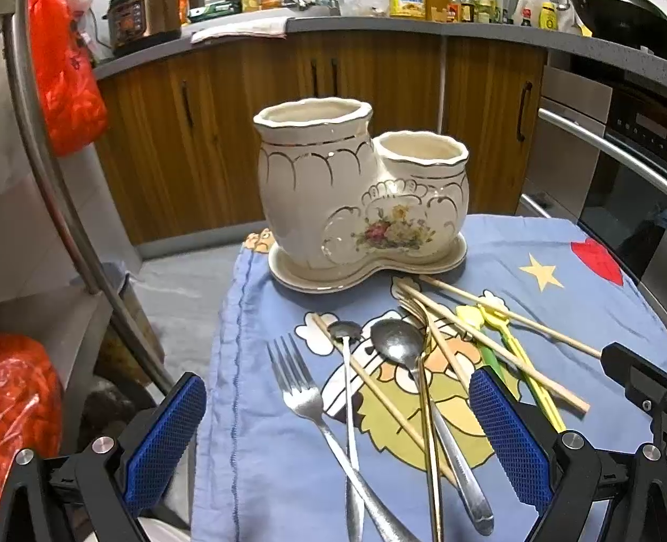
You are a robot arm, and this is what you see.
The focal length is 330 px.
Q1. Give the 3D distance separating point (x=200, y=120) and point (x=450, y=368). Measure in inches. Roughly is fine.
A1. Roughly 40 inches in a straight line.

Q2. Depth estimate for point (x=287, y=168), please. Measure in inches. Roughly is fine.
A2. Around 8 inches.

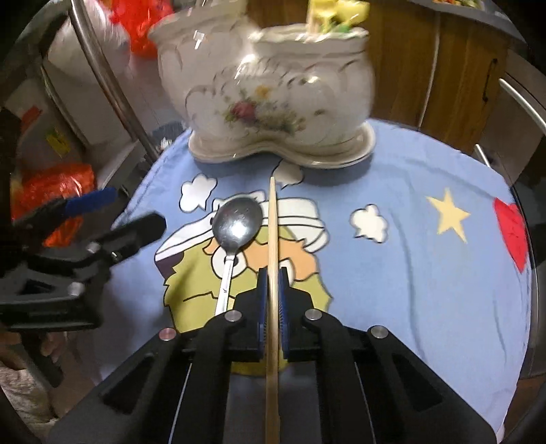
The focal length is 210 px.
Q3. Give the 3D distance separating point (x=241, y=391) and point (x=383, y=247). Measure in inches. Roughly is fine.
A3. Roughly 5 inches in a straight line.

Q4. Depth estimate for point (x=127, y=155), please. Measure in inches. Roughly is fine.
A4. Around 14 inches.

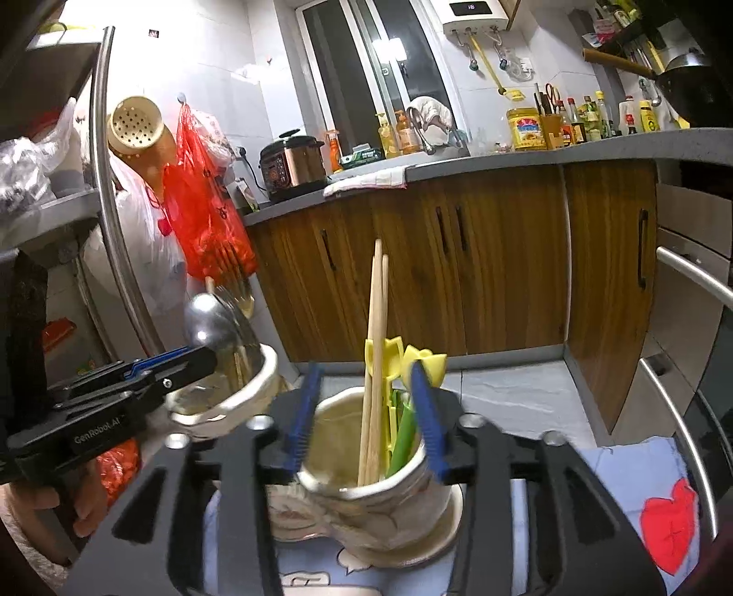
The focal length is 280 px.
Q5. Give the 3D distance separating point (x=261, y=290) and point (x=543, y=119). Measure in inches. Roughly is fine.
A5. Roughly 58 inches in a straight line.

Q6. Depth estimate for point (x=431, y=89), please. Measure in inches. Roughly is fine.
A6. Around 48 inches.

